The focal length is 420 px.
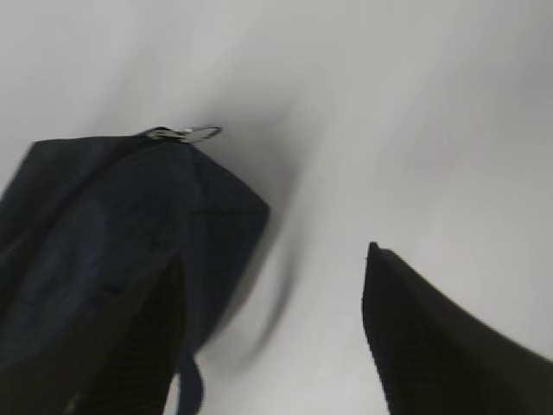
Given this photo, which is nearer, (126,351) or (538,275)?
(126,351)

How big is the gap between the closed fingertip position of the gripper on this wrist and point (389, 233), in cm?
22.8

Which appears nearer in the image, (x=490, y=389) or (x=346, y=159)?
(x=490, y=389)

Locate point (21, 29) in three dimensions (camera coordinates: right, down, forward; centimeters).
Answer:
(-28.8, -18.1, 47.7)

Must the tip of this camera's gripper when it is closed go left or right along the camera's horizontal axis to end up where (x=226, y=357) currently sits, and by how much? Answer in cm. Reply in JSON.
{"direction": "left", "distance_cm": 4.3}

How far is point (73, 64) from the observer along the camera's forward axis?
44.8 centimetres

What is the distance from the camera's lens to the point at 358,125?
348 millimetres

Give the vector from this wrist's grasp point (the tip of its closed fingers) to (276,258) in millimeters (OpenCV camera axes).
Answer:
(-1, 31, 237)

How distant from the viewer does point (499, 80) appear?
0.318 m

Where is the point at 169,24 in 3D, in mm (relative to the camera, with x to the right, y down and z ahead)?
(-106, -163, 417)

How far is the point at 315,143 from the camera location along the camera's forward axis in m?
0.357

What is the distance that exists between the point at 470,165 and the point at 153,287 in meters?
0.284

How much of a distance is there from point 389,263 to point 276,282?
0.844 feet

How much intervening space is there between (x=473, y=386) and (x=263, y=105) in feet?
1.096

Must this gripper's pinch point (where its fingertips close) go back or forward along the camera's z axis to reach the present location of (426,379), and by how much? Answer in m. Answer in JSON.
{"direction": "back", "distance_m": 0.041}

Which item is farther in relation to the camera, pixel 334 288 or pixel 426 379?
pixel 334 288

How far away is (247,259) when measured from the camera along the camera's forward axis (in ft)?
1.178

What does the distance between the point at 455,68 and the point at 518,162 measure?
0.278 ft

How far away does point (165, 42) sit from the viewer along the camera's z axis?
0.416 m

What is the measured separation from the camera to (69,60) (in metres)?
0.450

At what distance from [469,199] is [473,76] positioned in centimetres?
9.3

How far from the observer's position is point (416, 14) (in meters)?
0.343

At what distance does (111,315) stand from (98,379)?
0.84 inches

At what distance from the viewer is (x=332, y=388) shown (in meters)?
0.334

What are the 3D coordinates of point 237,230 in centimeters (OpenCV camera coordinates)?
(-3.4, 3.2, 35.0)
